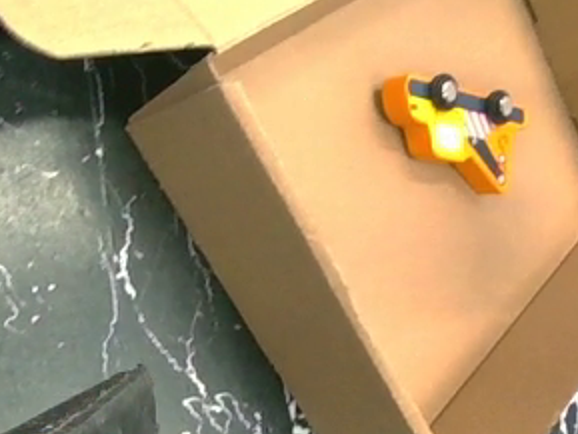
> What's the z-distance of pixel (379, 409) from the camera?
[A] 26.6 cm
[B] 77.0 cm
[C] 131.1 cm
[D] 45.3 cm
[A] 26.6 cm
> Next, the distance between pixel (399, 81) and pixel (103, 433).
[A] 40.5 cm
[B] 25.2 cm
[B] 25.2 cm
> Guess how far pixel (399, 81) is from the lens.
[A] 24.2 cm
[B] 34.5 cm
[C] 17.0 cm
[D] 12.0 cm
[B] 34.5 cm
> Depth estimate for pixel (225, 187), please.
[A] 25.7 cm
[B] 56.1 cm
[A] 25.7 cm
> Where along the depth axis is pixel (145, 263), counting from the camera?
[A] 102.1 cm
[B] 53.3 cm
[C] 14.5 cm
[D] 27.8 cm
[D] 27.8 cm
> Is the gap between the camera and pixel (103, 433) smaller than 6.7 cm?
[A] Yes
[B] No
[B] No
